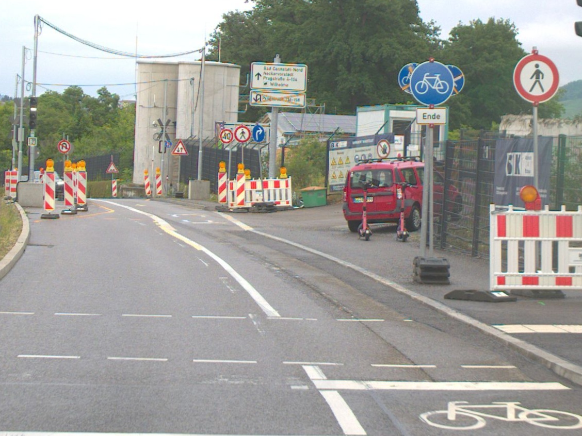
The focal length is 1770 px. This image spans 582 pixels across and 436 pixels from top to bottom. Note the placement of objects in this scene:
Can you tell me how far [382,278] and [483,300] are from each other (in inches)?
175

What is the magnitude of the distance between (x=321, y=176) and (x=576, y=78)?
149 ft

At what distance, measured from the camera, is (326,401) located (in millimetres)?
11688

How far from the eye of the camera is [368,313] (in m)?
19.2

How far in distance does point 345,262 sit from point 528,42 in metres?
7.81

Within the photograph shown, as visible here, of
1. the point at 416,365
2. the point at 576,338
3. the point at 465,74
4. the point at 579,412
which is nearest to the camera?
the point at 579,412

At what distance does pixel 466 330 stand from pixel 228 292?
497 cm

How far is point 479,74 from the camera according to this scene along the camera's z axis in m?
23.8

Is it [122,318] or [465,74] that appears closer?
[122,318]

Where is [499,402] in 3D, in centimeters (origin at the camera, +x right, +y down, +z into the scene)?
(138, 121, 1176)

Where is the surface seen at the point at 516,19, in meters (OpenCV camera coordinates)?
(2.68, -2.36, 21.19)

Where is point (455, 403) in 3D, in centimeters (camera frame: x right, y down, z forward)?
(108, 121, 1170)

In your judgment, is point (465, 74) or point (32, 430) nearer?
point (32, 430)

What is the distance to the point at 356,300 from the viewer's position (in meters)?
20.9

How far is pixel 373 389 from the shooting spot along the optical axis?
1251 cm

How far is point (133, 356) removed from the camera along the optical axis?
46.6 ft

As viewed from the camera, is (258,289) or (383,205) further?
(383,205)

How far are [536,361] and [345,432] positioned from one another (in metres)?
4.49

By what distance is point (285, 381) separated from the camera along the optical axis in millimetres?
12919

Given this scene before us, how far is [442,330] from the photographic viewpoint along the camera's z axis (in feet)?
56.7

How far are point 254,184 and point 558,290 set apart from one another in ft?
124

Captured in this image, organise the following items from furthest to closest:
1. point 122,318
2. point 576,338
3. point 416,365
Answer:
point 122,318, point 576,338, point 416,365

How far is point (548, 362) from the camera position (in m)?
14.5
